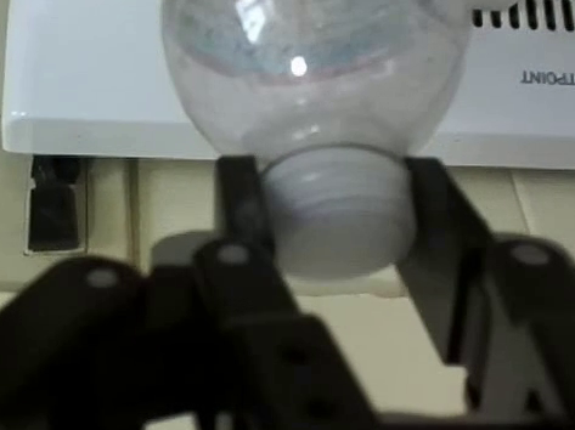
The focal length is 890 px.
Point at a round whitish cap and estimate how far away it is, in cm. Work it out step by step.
Pixel: (336, 190)
Edges: (329, 147), (352, 277)
Span in pixels = sqrt((352 - 329)^2 + (277 - 147)^2) = 132 px
Real span: about 2.4 cm
Depth = focal length * real span / span in pixels = 890 * 2.4 / 132 = 16.2 cm
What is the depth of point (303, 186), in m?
0.157
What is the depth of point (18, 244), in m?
0.475
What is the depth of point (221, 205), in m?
0.149
